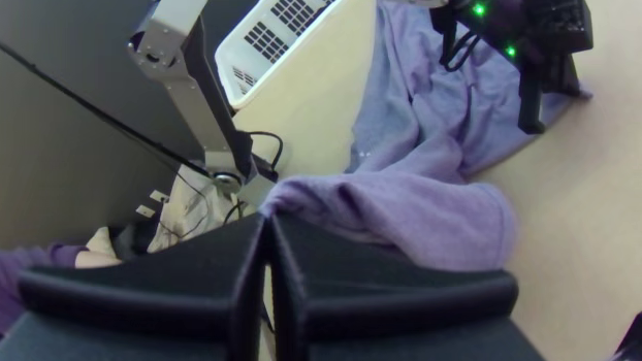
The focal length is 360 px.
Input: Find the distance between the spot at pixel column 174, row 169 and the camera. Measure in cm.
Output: 193.6
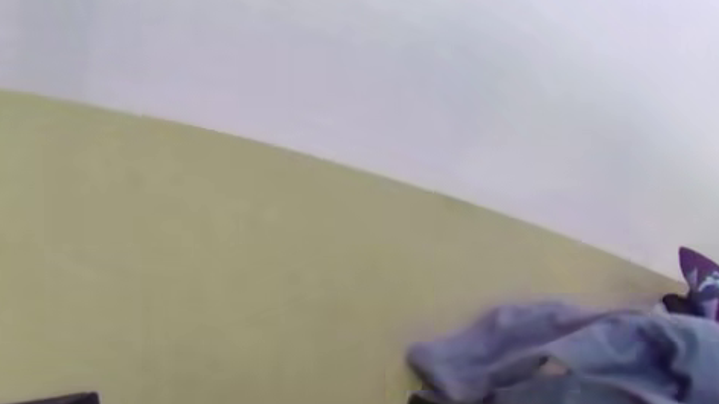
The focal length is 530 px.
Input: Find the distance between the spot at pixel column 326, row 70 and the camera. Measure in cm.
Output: 52.6
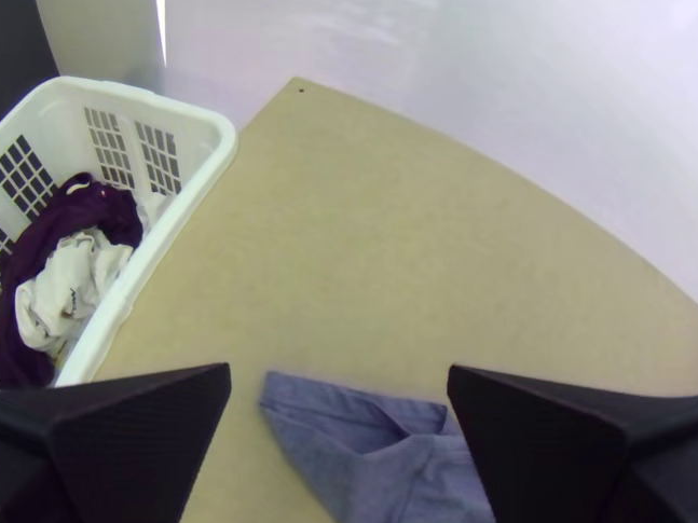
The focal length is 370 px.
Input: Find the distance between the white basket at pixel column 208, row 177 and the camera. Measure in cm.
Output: 34.0
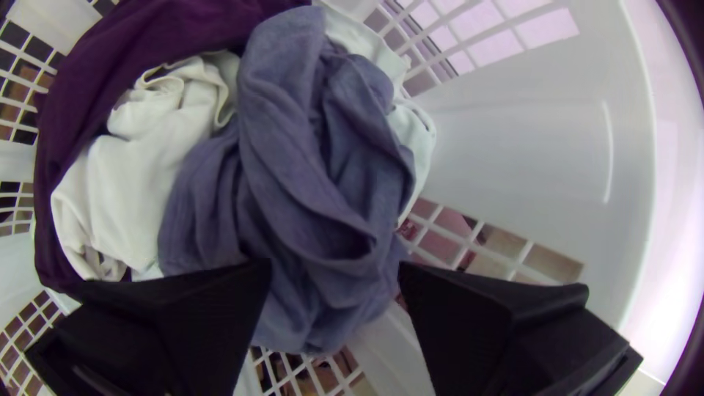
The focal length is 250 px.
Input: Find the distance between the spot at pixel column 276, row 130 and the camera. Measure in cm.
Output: 11.5
